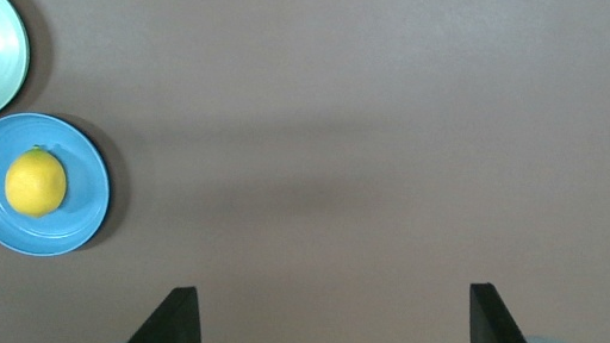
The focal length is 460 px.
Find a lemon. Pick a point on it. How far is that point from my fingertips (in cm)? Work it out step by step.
Where the fingertips would meet: at (335, 291), depth ≈ 16.4 cm
Lemon: at (35, 182), depth ≈ 57.5 cm
Ahead = object depth − fingertip depth = 57.5 − 16.4 = 41.1 cm
Right of the fingertips ≈ -40.6 cm
Down from the fingertips ≈ 1.5 cm
Straight-line distance = √(ahead² + right² + down²) = √(41.1² + (-40.6)² + 1.5²) = 57.8 cm
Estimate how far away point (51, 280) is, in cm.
65.7
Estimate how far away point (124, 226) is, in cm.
64.2
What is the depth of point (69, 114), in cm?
62.2
